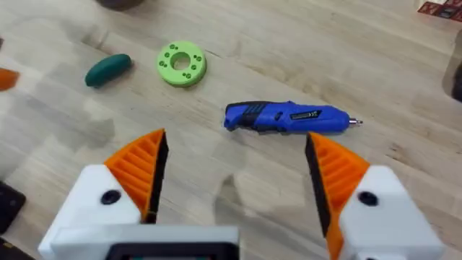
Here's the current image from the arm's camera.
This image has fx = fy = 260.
[request] need width of the vegetable seen at <108, 70>
Reply in plain English.
[reply] It measures about 3.8 centimetres.
[request] How long is the vegetable seen at <108, 70> in actual size? Reply in plain English.
[reply] Roughly 9.2 centimetres at its longest.
[request] Which of the disc seen at <182, 64> or the screwdriver seen at <289, 118> is the shorter distance from the camera? Reply in plain English.
[reply] The screwdriver is nearer the lens.
[request] Looking at this photo, what's the depth of the vegetable seen at <108, 70>? Reply in plain English.
[reply] The depth is 47.7 centimetres.
